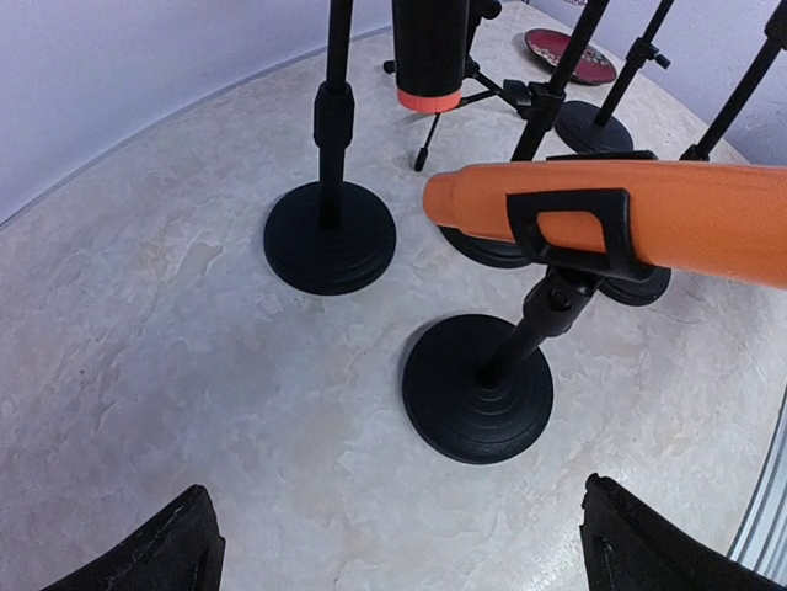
The distance from the gripper fingertips to the orange microphone located at (701,218) is what (cm)? No need to be exact.
Answer: 11 centimeters
The distance from the gripper fingertips to the stand located at (328,240) is what (cm)? No need to be exact.
Answer: 27 centimeters
